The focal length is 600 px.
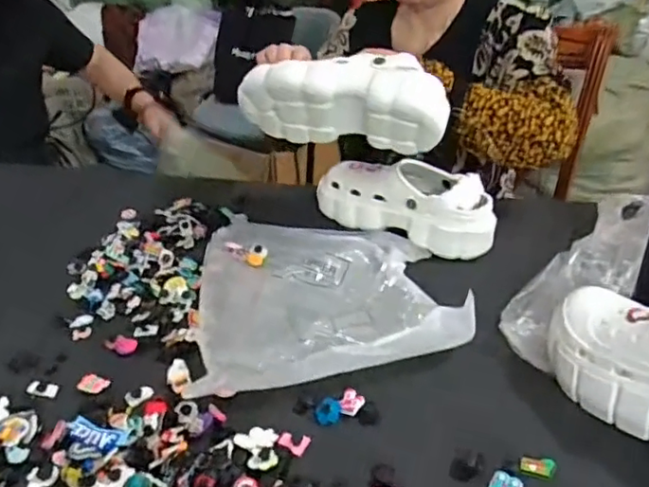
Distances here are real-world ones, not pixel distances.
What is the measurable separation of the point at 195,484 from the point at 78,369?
234mm

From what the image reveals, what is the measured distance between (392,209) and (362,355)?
308mm

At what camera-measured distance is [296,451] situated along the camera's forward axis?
1.769ft

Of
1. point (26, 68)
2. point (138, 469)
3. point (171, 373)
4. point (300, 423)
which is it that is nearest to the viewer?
point (138, 469)

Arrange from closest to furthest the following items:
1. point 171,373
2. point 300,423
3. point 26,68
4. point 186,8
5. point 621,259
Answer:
1. point 300,423
2. point 171,373
3. point 621,259
4. point 26,68
5. point 186,8

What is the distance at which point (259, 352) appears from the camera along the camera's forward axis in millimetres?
591

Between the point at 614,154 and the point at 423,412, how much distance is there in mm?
2086

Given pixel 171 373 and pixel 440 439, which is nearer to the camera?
pixel 440 439

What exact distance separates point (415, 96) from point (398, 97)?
0.088 feet

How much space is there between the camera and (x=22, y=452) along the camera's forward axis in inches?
21.32

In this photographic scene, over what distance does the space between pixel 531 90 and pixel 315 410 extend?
535mm

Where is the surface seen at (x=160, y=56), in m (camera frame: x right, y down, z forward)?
(-0.739, -0.844, 2.690)

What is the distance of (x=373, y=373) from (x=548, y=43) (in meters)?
0.592

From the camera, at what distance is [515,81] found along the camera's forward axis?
864 millimetres

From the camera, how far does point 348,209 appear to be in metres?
0.866

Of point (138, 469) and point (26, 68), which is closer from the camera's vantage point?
point (138, 469)

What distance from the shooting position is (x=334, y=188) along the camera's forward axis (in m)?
0.884

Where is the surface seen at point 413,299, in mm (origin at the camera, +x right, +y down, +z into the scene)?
(102, 64, 681)

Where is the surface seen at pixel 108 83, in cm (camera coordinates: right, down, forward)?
(-52.5, -38.8, 144.9)

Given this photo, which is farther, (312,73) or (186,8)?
(186,8)

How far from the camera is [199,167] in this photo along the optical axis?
4.656 feet

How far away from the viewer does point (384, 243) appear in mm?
816

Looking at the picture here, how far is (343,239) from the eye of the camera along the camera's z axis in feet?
2.747
